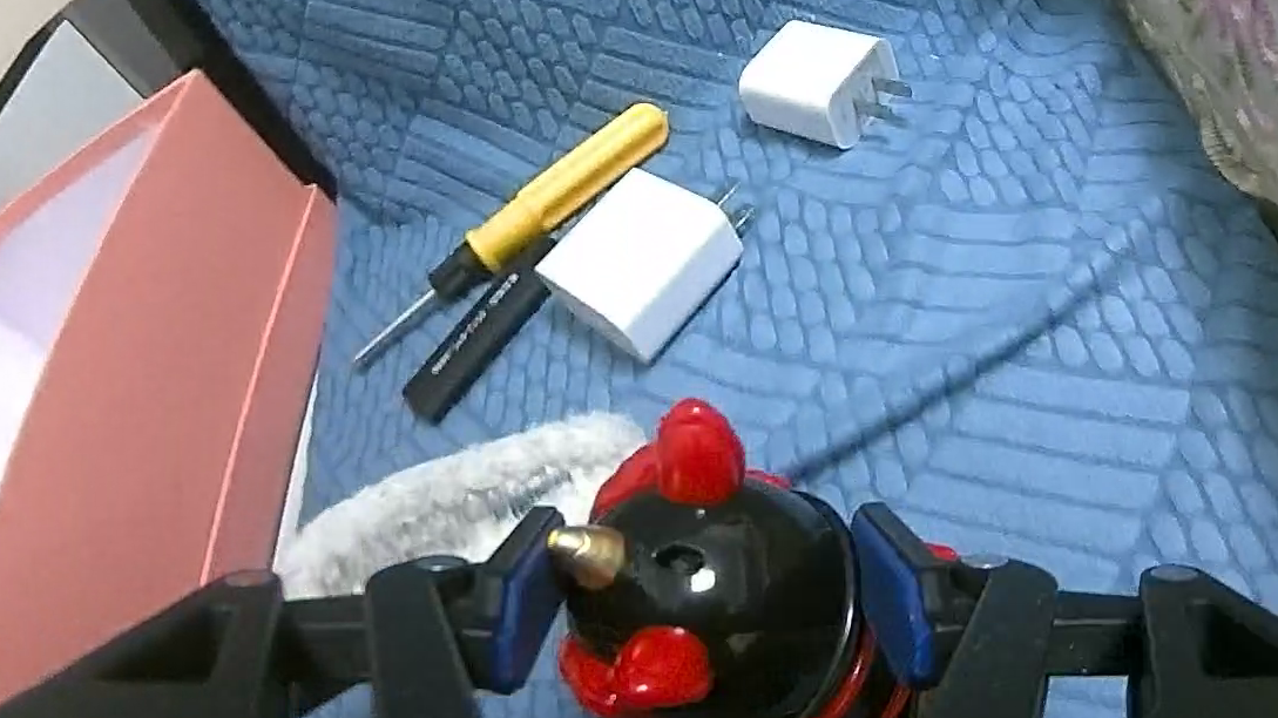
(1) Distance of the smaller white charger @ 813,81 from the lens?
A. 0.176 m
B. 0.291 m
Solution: B
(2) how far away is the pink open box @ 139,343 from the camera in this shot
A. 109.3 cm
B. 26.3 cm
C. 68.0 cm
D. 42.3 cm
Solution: B
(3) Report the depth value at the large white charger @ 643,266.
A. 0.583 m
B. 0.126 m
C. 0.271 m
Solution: C
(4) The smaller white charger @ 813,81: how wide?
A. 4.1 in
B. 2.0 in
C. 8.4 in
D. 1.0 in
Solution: B
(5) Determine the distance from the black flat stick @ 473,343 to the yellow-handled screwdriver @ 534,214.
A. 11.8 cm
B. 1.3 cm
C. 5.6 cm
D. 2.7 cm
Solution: C
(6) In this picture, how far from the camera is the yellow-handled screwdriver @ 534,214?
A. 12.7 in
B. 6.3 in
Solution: A
